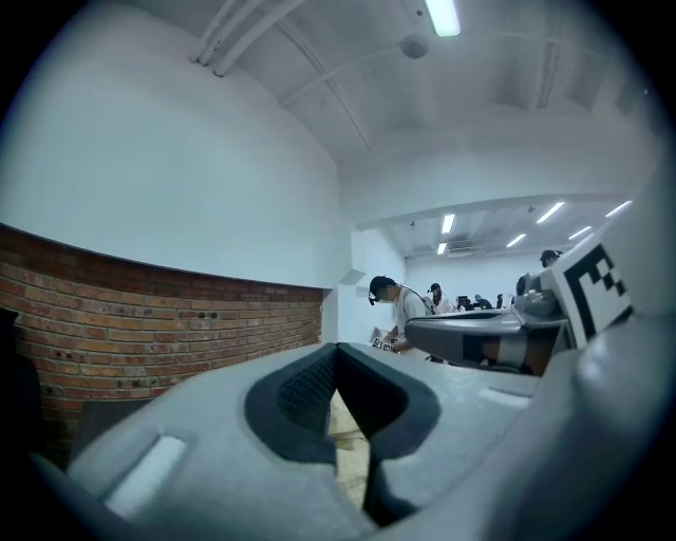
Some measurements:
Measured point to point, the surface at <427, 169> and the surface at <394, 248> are 350.2 cm apart.
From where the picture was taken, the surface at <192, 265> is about 59.7 cm away.
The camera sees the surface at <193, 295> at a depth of 68.3 cm.
